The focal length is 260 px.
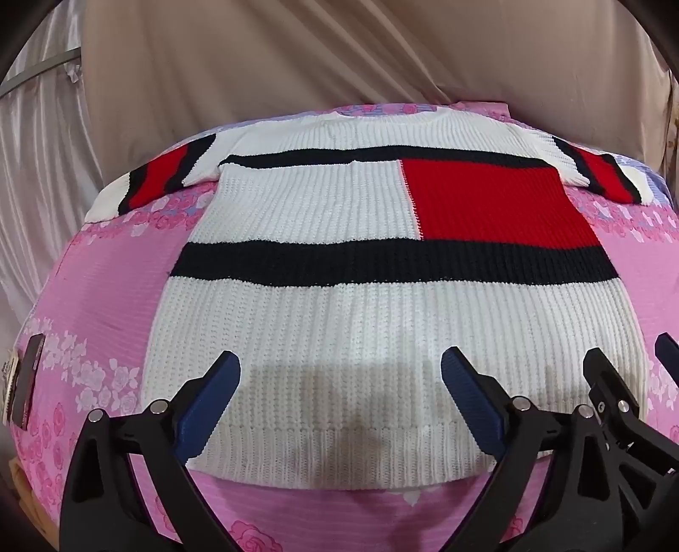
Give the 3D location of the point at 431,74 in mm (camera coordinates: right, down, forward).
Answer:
(195, -431, 396)

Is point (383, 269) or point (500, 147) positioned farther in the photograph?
point (500, 147)

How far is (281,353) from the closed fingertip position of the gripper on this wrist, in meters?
0.045

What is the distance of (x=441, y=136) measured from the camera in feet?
1.074

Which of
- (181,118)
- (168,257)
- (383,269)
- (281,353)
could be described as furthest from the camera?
(181,118)

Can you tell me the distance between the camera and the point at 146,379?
0.464 ft

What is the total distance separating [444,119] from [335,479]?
0.484 metres

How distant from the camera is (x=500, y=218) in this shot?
0.216 meters

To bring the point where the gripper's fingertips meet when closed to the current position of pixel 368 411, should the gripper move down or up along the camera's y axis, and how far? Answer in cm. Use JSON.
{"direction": "down", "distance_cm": 3.8}

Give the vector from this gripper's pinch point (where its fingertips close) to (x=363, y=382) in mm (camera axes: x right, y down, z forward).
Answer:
(14, 24, 12)

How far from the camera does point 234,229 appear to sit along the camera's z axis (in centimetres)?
23.5

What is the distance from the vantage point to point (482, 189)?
247 mm

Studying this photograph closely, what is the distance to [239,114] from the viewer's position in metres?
0.475

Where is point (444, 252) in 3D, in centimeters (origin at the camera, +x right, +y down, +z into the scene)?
(8.4, -2.2, 19.6)

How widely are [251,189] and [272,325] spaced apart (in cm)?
18.2

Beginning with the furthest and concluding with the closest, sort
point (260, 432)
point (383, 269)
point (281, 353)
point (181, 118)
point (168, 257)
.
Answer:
point (181, 118) → point (168, 257) → point (383, 269) → point (281, 353) → point (260, 432)

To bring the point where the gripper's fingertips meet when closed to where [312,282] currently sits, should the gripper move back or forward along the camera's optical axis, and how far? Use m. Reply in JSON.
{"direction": "forward", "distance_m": 0.058}

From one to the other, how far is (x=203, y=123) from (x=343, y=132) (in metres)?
0.373

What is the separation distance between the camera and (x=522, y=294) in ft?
0.536

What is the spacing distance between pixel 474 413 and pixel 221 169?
1.197 feet

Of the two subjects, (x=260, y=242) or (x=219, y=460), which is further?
(x=260, y=242)

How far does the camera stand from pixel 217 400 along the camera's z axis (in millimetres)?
84

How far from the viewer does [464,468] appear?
0.338 feet

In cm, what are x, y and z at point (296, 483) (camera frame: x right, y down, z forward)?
(-2.3, 11.0, 10.8)

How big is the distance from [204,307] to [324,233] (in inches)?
4.59
